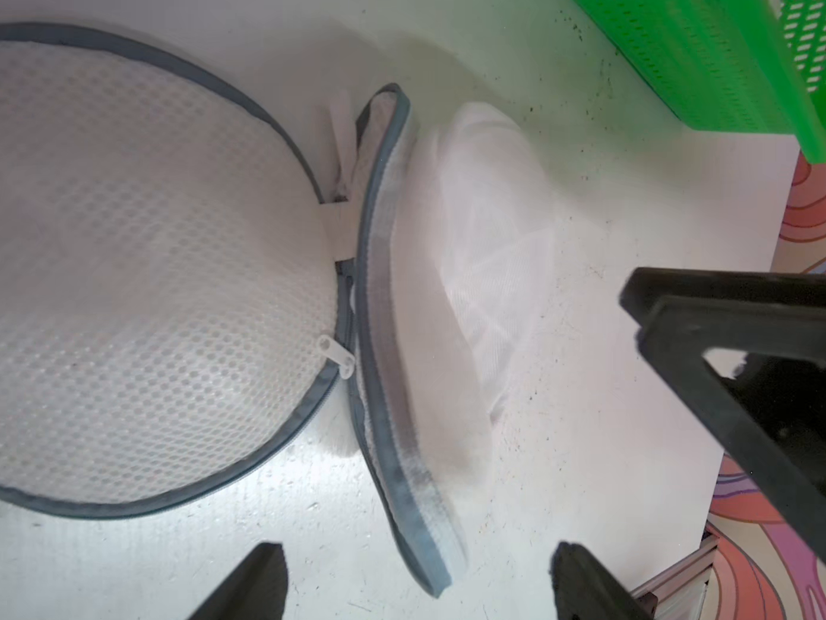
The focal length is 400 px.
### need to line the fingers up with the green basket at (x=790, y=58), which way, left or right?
right

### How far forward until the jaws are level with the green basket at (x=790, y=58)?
18.2 cm

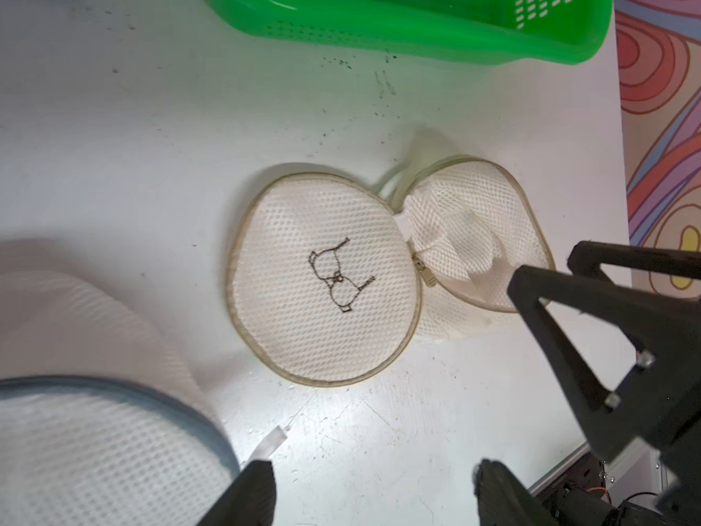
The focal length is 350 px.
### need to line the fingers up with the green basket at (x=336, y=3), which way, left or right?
left

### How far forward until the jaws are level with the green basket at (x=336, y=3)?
16.8 cm

